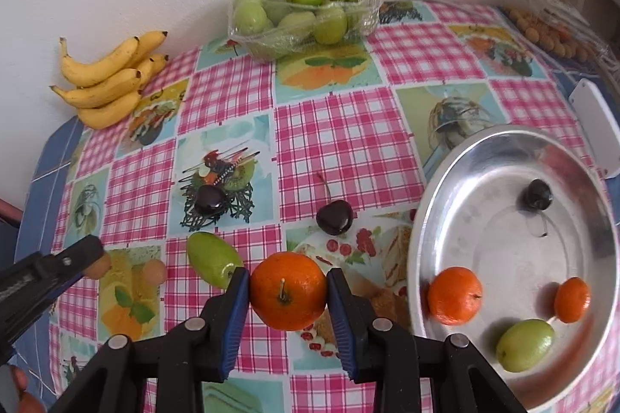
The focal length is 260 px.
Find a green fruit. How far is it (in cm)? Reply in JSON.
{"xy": [211, 263], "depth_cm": 19.0}
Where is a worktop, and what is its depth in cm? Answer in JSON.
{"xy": [348, 143], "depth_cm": 22.8}
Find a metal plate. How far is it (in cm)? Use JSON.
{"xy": [494, 169], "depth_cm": 17.2}
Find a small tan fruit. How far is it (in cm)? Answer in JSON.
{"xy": [153, 270], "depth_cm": 22.0}
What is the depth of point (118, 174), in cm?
31.1
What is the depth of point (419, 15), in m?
0.27
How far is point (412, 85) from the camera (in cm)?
22.8
